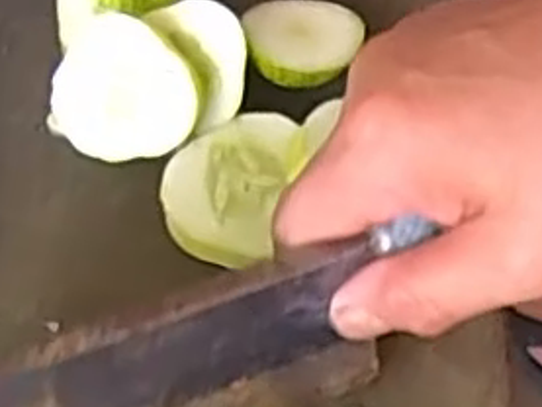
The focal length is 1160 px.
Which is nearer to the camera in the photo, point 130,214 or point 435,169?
point 435,169

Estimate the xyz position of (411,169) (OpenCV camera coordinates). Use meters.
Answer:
(0.033, -0.008, 0.272)

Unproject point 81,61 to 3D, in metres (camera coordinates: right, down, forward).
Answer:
(-0.065, -0.049, 0.401)

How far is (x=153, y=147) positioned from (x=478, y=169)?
6.46 inches

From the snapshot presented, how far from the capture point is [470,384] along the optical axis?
1.239 ft

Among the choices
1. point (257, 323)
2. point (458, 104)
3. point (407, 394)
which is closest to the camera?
point (458, 104)

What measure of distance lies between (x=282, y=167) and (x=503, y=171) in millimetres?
140

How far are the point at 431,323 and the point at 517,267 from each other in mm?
32

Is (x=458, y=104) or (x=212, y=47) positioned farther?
(x=212, y=47)

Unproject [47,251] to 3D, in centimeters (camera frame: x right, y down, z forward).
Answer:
(-7.6, 1.6, 39.9)

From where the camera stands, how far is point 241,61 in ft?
1.32

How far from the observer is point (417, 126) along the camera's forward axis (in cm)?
27.0

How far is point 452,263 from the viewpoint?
28.4cm

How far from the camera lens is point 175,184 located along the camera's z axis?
394 millimetres

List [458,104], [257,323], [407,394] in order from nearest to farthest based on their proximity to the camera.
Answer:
[458,104], [257,323], [407,394]

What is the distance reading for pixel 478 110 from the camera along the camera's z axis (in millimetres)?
266

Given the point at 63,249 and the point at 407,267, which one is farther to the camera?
the point at 63,249

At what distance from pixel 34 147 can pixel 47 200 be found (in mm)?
22

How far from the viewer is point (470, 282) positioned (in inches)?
11.13

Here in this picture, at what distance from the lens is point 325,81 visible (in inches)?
15.99

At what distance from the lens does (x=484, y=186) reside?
268 millimetres
